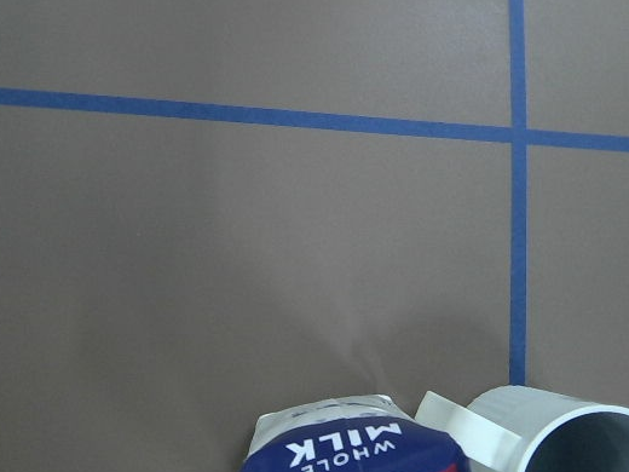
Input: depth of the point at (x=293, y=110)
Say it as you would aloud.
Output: thirty-four centimetres
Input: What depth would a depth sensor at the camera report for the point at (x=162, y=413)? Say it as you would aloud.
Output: thirty-one centimetres
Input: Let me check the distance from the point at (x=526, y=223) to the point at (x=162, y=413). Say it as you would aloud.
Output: twenty-four centimetres
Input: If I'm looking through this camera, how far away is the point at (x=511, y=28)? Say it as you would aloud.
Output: thirty-five centimetres
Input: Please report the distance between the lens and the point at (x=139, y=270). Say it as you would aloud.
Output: thirty-two centimetres
